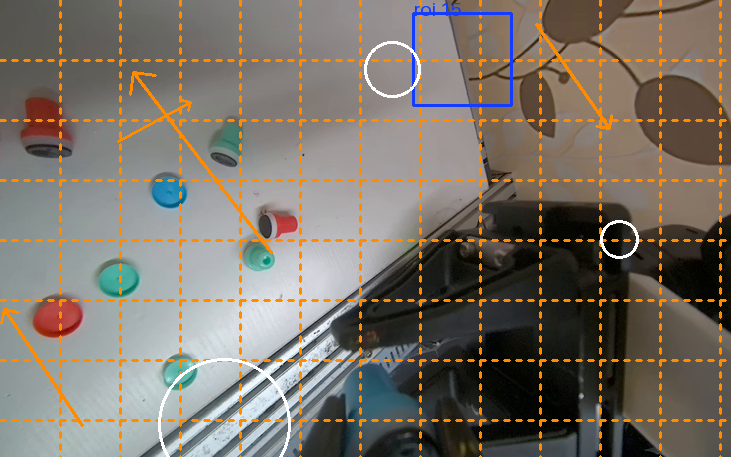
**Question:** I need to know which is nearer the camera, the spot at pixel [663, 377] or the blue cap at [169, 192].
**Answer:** spot at pixel [663, 377]

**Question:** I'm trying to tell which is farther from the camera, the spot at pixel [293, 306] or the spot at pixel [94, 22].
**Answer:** spot at pixel [293, 306]

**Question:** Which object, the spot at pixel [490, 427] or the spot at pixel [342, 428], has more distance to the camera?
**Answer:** spot at pixel [490, 427]

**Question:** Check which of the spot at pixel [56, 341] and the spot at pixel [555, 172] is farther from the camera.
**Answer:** spot at pixel [555, 172]

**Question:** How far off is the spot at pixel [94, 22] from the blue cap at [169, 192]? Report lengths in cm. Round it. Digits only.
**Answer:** 13

